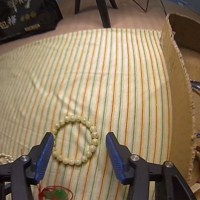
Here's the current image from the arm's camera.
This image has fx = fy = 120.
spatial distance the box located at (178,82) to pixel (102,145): 4.3 in
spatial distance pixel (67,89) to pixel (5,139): 5.0 in
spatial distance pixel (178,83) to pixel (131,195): 4.4 in
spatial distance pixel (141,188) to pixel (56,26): 12.8 in
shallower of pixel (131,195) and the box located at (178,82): pixel (131,195)
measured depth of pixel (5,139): 5.4 in
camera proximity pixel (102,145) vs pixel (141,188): pixel (141,188)
